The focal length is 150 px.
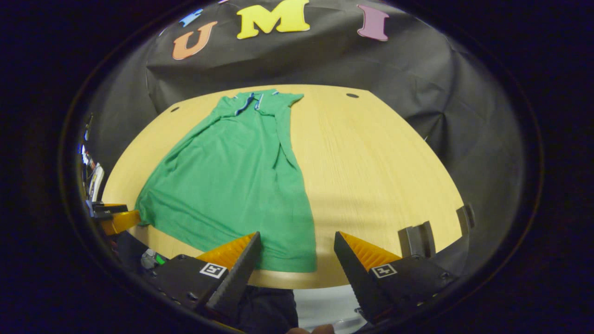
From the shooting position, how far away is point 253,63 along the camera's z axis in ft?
1.688

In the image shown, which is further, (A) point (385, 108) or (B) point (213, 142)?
(A) point (385, 108)

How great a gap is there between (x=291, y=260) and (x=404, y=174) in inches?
10.00

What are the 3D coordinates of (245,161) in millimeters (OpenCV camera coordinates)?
(-92, -18, 246)

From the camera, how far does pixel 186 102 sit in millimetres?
551

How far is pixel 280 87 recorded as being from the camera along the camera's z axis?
0.573 m

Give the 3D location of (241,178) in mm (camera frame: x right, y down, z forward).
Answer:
(-90, 14, 221)

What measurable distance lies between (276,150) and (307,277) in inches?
9.14

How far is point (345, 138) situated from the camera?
0.300m

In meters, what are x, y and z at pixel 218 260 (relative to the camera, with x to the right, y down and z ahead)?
(-0.060, 0.077, 0.080)

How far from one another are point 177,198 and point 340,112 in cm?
45.8

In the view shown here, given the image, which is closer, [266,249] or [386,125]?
[266,249]

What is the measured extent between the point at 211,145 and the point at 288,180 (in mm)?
191

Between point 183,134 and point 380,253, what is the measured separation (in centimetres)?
48.8

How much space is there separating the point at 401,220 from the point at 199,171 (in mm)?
346

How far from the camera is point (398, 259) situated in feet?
0.234

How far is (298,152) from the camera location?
266 mm

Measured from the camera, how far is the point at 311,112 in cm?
38.0

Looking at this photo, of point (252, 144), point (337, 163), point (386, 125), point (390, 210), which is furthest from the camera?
point (386, 125)

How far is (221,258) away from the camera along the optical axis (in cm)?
8.4

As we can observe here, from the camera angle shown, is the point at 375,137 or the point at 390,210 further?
the point at 375,137

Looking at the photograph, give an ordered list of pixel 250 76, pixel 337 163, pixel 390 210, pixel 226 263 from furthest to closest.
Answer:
pixel 250 76, pixel 337 163, pixel 390 210, pixel 226 263

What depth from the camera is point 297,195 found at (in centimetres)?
20.3
